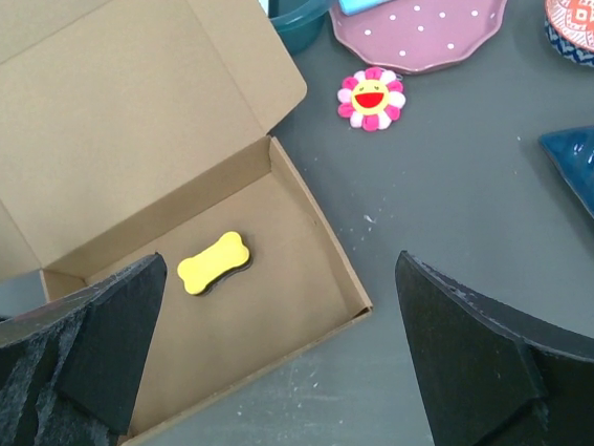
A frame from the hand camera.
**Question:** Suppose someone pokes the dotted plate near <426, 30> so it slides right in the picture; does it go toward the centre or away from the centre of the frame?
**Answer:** Away from the centre.

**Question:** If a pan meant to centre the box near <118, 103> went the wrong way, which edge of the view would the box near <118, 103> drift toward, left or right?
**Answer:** Left.

